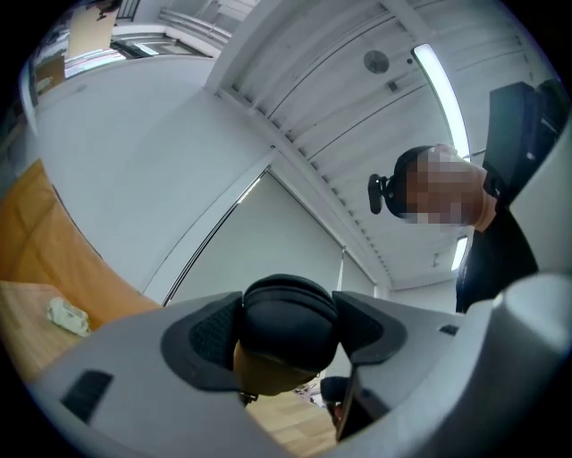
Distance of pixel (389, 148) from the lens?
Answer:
120.5 cm.
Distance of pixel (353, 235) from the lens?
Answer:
202.8 cm.
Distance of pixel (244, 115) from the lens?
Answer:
124.0 cm.
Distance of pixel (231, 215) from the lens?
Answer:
103.0 cm.
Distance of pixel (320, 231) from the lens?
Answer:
183.5 cm.
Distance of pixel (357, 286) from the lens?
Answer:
212.2 cm.
